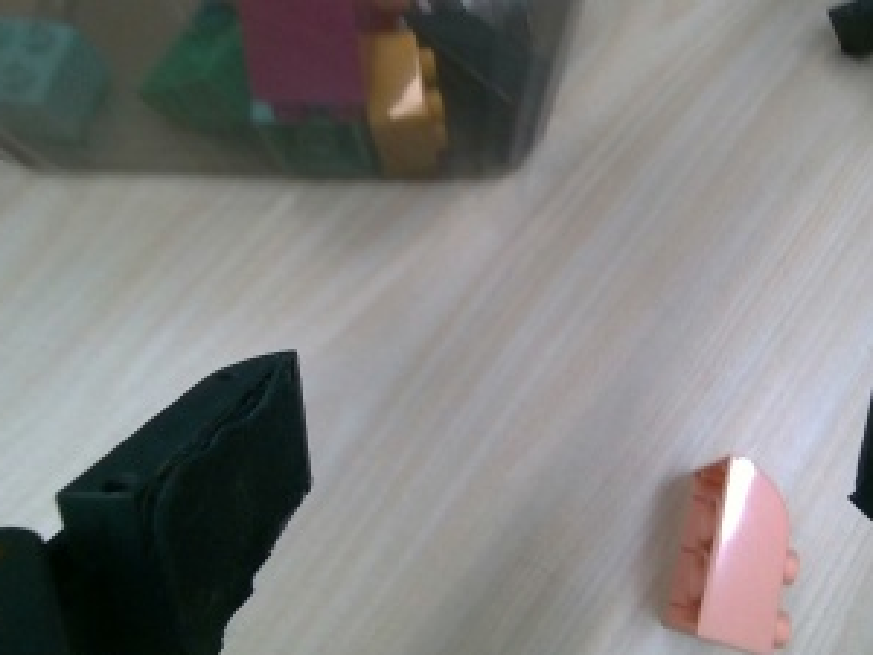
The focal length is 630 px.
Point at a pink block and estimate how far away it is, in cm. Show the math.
Pixel: (301, 39)
Endpoints: (245, 53), (359, 53)
Size in the image = 359 - 245 = 114 px
True size: about 2.9 cm
Depth = focal length * true size / size in the image = 630 * 2.9 / 114 = 16.0 cm
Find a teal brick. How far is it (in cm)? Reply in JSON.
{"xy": [30, 77], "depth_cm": 16.9}
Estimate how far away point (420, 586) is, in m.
0.184
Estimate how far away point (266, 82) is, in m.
0.172
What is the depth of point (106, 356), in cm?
20.0
